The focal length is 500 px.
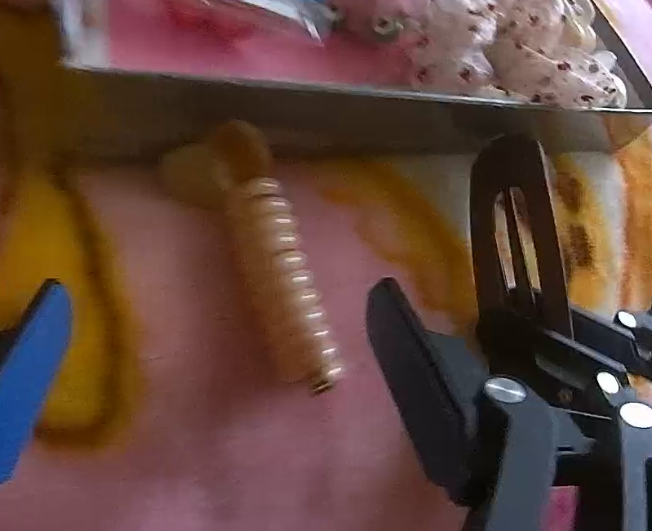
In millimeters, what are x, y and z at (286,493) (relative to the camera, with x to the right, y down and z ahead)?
(-8, 64, 131)

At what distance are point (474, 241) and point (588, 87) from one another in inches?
2.92

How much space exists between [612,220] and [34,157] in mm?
265

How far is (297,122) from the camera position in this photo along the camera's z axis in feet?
0.460

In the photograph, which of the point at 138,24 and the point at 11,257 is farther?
the point at 138,24

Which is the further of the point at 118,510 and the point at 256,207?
the point at 256,207

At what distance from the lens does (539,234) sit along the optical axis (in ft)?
0.521

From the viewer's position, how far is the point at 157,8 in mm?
155

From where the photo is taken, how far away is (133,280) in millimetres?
130

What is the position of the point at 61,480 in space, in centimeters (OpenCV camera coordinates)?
(-6.2, 5.8, 10.6)

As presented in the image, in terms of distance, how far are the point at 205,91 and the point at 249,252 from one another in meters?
0.046

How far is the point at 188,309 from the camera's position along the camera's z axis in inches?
5.30

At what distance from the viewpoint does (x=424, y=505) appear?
0.482 feet

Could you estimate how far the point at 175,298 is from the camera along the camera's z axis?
13.4 cm

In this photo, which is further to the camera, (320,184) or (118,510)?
(320,184)

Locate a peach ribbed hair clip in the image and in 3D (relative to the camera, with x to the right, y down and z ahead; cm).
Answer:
(287,289), at (-1.0, 0.6, 13.5)

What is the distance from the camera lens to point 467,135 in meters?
0.178

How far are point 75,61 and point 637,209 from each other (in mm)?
288
